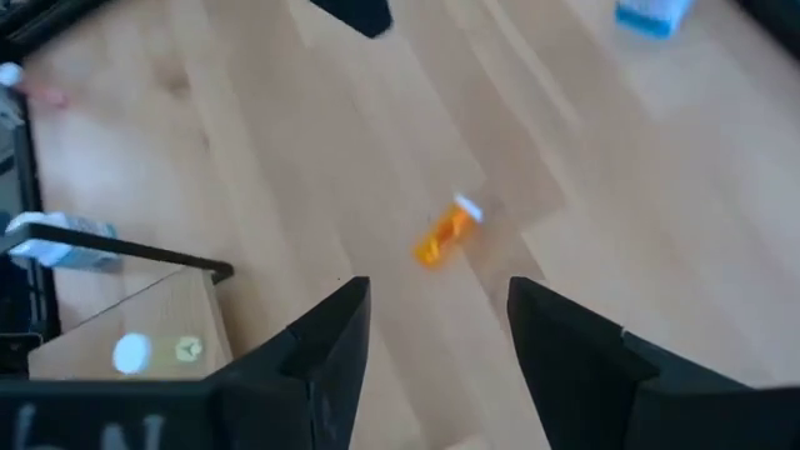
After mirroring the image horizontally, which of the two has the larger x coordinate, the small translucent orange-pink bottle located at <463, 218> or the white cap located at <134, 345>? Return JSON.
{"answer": "the white cap"}

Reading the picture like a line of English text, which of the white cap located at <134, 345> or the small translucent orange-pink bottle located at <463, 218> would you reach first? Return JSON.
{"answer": "the white cap"}

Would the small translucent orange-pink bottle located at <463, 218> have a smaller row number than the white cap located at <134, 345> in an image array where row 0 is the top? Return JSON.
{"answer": "yes"}

